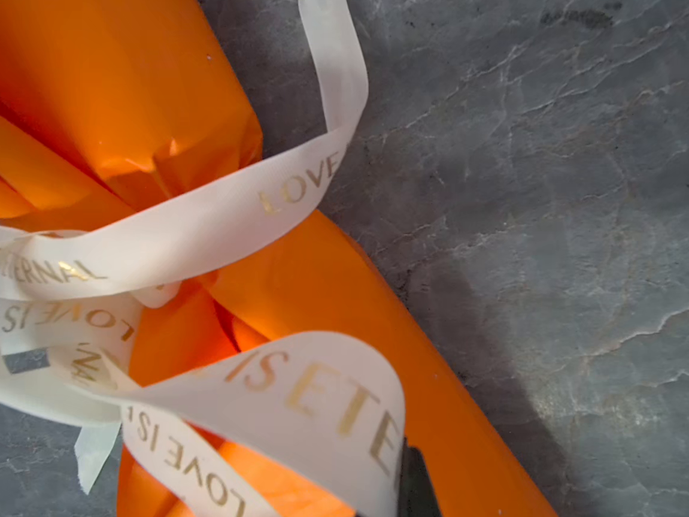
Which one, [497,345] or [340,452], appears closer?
[340,452]

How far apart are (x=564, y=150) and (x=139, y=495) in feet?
0.66

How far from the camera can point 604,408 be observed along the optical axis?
16.2 cm

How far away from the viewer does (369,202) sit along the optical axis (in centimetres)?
19.0

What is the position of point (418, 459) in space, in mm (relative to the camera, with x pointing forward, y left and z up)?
(87, -17, -40)

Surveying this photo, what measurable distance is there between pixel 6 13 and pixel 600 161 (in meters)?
0.23

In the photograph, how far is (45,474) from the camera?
32.7 cm

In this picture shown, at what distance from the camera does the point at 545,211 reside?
0.16 meters

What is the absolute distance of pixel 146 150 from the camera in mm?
153

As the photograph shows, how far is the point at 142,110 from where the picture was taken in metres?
0.15

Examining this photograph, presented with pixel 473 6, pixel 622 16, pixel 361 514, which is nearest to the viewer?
pixel 361 514

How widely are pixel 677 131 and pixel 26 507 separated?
470mm

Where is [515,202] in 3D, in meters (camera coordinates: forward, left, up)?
(0.163, -0.073, 0.023)

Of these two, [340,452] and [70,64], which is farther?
[70,64]

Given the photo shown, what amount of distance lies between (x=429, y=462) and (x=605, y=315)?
95 millimetres

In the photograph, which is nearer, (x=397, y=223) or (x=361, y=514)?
(x=361, y=514)

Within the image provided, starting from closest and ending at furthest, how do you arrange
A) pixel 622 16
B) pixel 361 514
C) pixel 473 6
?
pixel 361 514
pixel 622 16
pixel 473 6

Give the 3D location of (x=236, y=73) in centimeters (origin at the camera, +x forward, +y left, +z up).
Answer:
(20.7, 5.2, 8.7)

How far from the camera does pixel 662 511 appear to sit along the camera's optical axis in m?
0.16

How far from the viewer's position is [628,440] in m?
0.16

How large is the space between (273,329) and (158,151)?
75 mm

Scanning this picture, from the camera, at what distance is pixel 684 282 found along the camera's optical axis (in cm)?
14.2

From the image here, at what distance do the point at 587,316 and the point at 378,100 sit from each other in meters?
0.13
